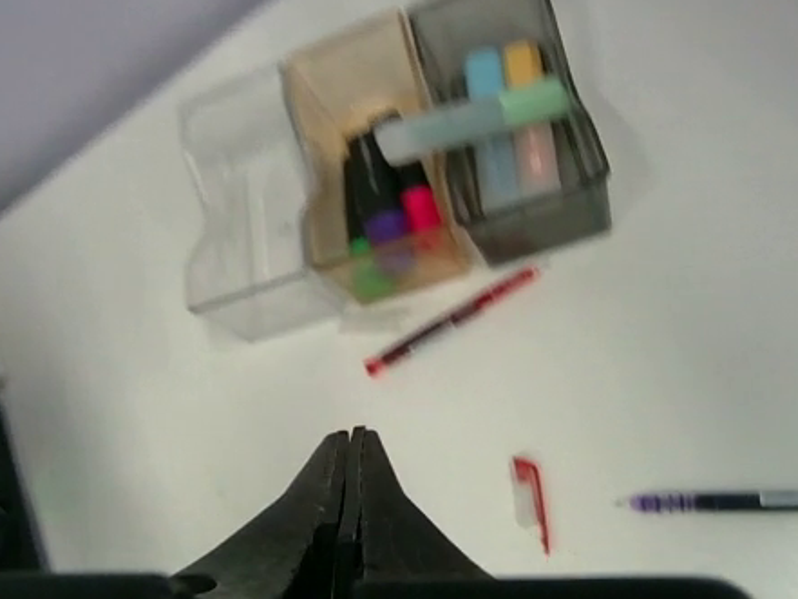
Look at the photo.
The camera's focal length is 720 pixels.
**how far is the purple pen seen at [750, 500] off the gripper centerline, left or right (centimeters)? Just the number. Use signs: + is left.**
-17.8

**How much distance separates the camera from the purple pen seen at [750, 500] (centimeters)? Just the number.**
33.0

